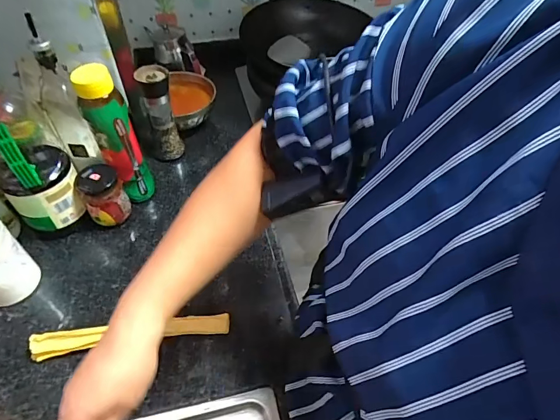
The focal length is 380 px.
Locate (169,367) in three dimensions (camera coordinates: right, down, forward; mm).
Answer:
(-151, 215, 520)

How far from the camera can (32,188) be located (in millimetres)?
575

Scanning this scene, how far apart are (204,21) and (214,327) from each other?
2.705 ft

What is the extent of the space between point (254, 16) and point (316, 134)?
25.58 inches

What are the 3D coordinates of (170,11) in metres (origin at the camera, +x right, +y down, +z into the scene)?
(-0.280, -0.505, 0.964)

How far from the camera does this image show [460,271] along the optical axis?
209 mm

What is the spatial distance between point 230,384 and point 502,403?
15.39 inches

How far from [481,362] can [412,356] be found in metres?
0.04

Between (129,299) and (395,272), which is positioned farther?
(129,299)

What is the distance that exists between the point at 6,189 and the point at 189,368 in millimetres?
382

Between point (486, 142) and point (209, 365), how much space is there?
0.46m

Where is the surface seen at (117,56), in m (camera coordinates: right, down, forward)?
(-0.287, -0.272, 0.670)

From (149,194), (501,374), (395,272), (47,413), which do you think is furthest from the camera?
(149,194)

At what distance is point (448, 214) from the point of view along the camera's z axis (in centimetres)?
22.5

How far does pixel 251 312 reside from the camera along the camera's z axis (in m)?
0.58

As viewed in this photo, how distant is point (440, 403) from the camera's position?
0.691 feet

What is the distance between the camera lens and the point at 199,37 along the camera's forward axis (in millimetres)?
1033

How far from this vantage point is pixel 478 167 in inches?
8.32

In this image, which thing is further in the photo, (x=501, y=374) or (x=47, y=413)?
(x=47, y=413)

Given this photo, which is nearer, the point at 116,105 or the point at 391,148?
the point at 391,148

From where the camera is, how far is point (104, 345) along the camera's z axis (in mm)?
332

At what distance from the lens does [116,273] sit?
610 mm

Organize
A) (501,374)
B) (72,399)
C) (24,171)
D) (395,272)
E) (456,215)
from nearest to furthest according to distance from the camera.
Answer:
(501,374) < (456,215) < (395,272) < (72,399) < (24,171)
